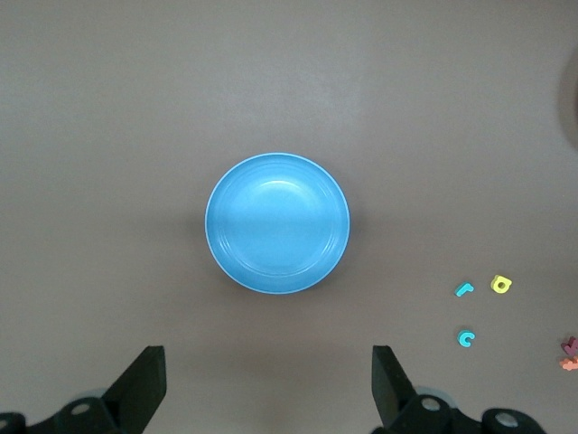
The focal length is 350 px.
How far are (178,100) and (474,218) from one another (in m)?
0.449

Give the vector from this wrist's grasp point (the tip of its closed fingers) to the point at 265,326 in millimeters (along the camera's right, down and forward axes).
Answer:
(-29, 99, 368)

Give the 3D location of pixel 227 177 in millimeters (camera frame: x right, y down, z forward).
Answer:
(-87, -58, 470)

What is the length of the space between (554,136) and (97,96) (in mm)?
633

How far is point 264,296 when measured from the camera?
523mm

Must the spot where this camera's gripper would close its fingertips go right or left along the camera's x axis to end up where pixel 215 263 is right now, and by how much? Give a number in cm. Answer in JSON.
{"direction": "left", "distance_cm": 10.1}

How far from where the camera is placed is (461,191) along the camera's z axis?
1.640 ft

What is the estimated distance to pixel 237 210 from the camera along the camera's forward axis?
1.618ft

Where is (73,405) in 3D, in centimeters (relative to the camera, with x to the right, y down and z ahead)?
(-6.5, 5.5, 10.3)

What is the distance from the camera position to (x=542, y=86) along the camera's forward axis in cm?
47.5

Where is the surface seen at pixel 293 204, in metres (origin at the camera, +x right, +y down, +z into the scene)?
(0.002, -0.023, 0.494)

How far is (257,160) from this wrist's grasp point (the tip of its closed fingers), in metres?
0.340

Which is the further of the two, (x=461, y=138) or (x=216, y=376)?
(x=216, y=376)

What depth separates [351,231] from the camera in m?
0.507

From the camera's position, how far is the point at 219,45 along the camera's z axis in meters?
0.455

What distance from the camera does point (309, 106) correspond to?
472 millimetres

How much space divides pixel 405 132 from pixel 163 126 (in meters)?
0.331

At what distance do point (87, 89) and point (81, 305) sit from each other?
309mm

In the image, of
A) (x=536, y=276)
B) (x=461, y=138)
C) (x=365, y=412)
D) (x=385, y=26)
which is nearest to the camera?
(x=385, y=26)

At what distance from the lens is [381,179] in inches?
19.45

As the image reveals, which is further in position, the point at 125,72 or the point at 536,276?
the point at 536,276

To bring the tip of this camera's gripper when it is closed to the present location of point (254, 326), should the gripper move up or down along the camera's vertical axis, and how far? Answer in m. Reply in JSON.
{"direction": "down", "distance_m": 0.099}

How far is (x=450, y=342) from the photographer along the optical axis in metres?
0.545

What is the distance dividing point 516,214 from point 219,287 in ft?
1.475

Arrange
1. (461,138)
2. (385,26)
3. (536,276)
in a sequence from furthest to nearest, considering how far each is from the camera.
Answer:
(536,276), (461,138), (385,26)

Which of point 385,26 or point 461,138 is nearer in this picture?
point 385,26

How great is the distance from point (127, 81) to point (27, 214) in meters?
0.237
